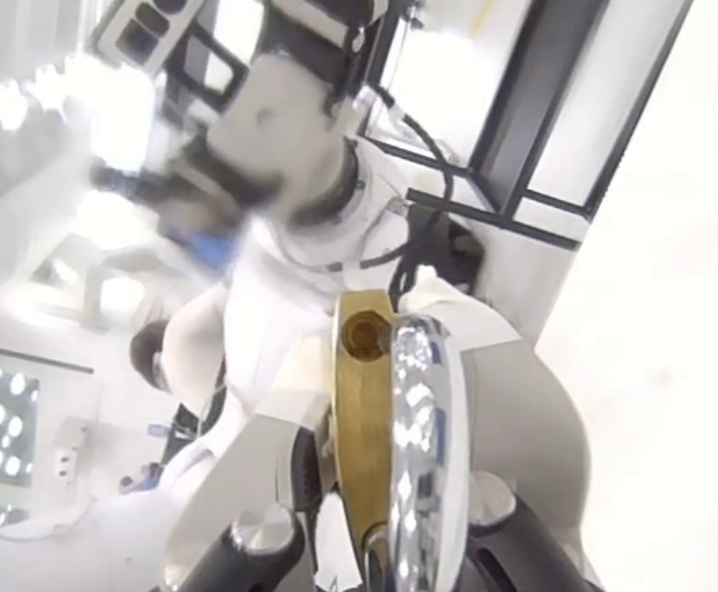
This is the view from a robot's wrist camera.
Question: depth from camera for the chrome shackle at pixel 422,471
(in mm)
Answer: 78mm

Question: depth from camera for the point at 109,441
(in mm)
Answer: 5426mm

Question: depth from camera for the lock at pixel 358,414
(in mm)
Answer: 101mm

